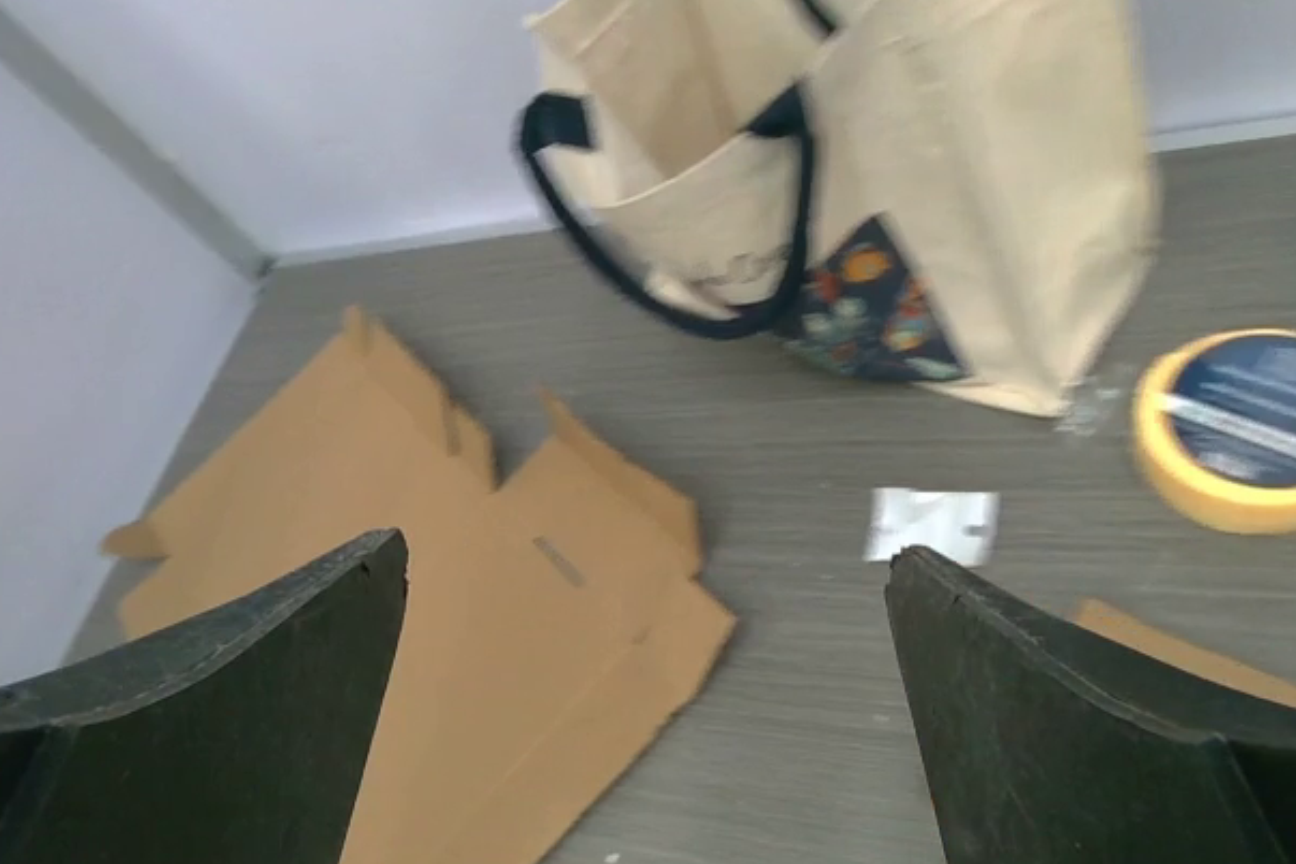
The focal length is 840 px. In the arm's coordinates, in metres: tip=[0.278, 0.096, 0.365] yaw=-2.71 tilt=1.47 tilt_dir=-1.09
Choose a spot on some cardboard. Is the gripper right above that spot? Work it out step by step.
Cardboard: pixel (562, 628)
Spot straight below the gripper: (918, 849)
Gap right in the image ≈ -0.209 m
Gap up in the image ≈ 0.146 m
Image right, in the arm's axes = (cos(yaw), sin(yaw)) = (cos(-2.71), sin(-2.71)) = (-0.908, -0.418)
Image up, in the arm's axes = (-sin(yaw), cos(yaw)) = (0.418, -0.908)
Move = gap right × image right + gap up × image up = -0.209 × (-0.908, -0.418) + 0.146 × (0.418, -0.908) = (0.251, -0.045) m
Goal = tip + move = (0.278, 0.096) + (0.251, -0.045) = (0.529, 0.051) m
Distance to move = √(0.251² + (-0.045)²) = 0.255 m
Lined up (within 0.02 m)? 0.255 ≥ 0.02, so no
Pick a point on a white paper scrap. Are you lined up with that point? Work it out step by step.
White paper scrap: pixel (953, 523)
Spot straight below the gripper: (918, 849)
Gap right in the image ≈ 0.047 m
Gap up in the image ≈ 0.172 m
Image right, in the arm's axes = (cos(yaw), sin(yaw)) = (cos(-2.71), sin(-2.71)) = (-0.908, -0.418)
Image up, in the arm's axes = (-sin(yaw), cos(yaw)) = (0.418, -0.908)
Move = gap right × image right + gap up × image up = 0.047 × (-0.908, -0.418) + 0.172 × (0.418, -0.908) = (0.029, -0.176) m
Goal = tip + move = (0.278, 0.096) + (0.029, -0.176) = (0.307, -0.080) m
Distance to move = √(0.029² + (-0.176)²) = 0.178 m
Lined up (within 0.02 m)? 0.178 ≥ 0.02, so no
